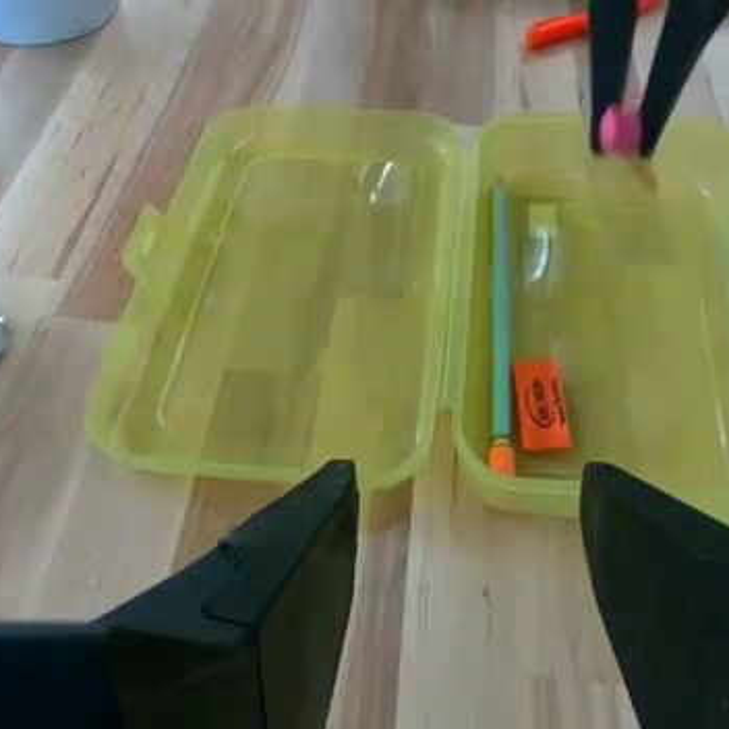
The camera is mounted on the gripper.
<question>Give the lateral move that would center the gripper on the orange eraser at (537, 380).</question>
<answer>Right by 41 millimetres.</answer>
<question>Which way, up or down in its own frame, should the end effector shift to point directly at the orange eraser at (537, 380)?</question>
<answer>Down.</answer>
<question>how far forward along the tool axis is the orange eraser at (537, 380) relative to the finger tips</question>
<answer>183 millimetres.</answer>
